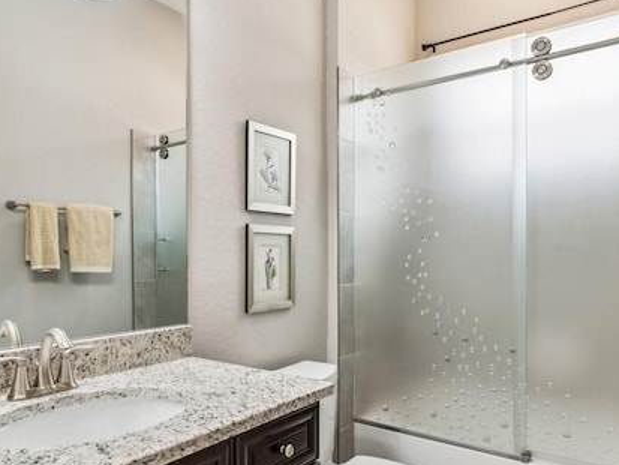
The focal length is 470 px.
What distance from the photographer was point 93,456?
2.23 ft

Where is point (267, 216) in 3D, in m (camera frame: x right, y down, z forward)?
(-0.16, -0.06, 1.79)

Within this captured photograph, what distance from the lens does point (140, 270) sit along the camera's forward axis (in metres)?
1.37

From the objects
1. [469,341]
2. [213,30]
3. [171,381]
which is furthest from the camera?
[469,341]

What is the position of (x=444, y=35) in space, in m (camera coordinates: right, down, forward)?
(0.80, -1.17, 2.89)

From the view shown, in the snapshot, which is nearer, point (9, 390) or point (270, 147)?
point (9, 390)

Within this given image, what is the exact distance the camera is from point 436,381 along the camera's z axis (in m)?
2.00

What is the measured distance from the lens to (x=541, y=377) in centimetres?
182

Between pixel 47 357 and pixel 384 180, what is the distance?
1574mm

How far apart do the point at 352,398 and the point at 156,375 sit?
1228 mm

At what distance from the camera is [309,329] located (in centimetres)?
203

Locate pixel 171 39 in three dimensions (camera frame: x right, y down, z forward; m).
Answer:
(-0.42, -0.58, 1.46)

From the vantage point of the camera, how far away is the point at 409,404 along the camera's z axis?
2.06 metres

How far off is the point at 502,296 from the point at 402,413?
27.1 inches

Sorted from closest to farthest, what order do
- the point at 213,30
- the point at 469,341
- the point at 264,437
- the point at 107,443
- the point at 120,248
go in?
the point at 107,443, the point at 264,437, the point at 120,248, the point at 213,30, the point at 469,341

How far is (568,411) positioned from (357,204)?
121cm

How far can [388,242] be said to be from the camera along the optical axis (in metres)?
2.15

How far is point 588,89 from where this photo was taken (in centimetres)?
182

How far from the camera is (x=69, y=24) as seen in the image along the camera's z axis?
1.24 m

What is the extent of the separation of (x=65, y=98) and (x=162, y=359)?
2.47 feet

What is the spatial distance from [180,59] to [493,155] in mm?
1263

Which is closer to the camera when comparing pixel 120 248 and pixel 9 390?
pixel 9 390
